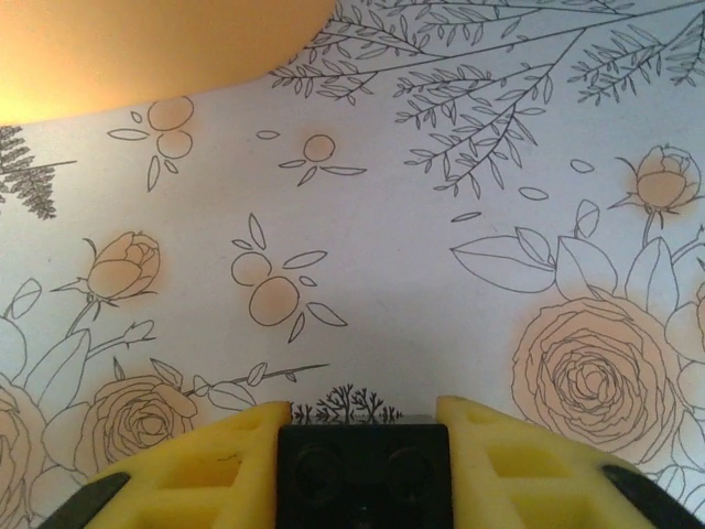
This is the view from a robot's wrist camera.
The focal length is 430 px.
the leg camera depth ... Can't see any leg.
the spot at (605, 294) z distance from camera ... 10.3 cm.
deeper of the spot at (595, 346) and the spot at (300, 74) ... The spot at (300, 74).
